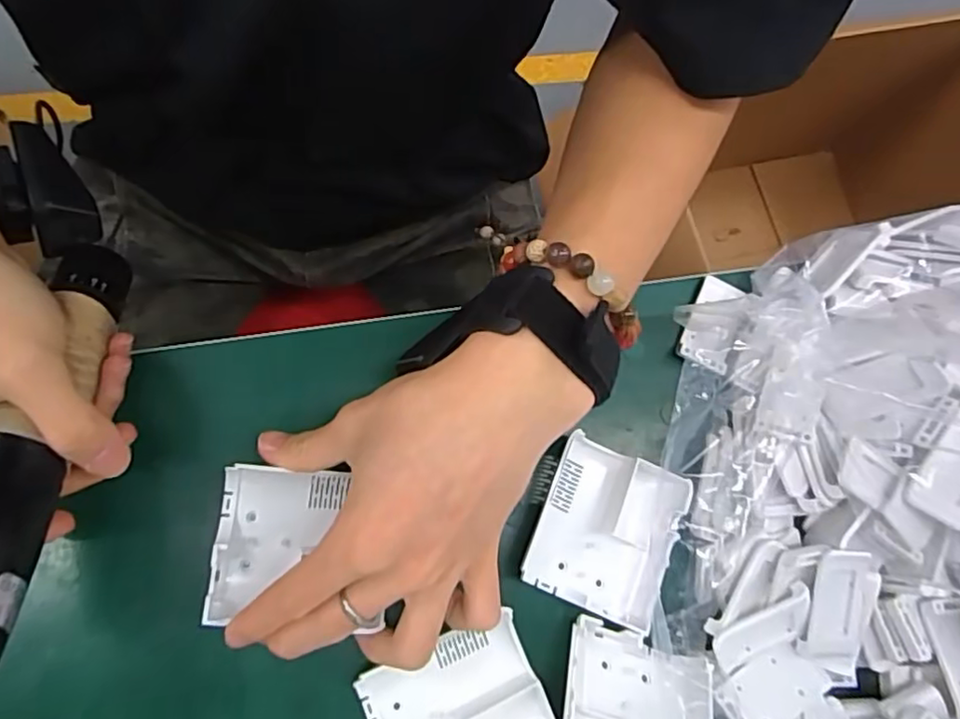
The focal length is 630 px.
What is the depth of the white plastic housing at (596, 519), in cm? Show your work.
Opposite edges: (640, 458), (584, 611)
Physical size ≈ 8.3 cm
Apparent size = √((640 - 584)² + (611 - 458)²) = 163 px
Distance = focal length · physical size / apparent size = 630 · 8.3 / 163 = 32.1 cm
